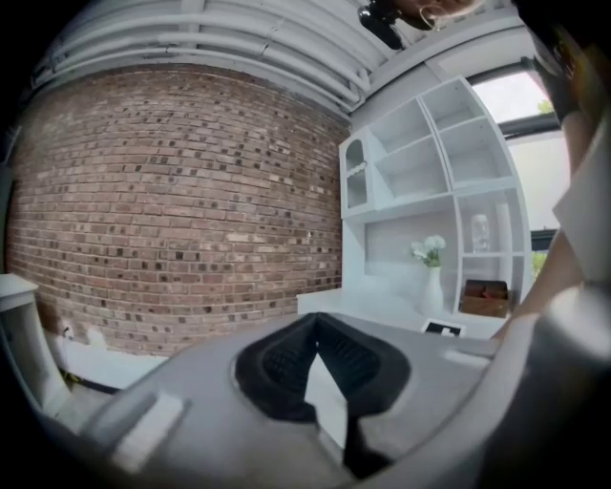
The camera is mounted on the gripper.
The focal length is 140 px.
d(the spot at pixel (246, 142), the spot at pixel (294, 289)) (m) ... 1.007
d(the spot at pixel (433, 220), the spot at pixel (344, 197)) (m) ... 0.601
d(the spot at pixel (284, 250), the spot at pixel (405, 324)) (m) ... 0.730
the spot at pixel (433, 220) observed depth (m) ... 0.700
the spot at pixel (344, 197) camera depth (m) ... 0.980
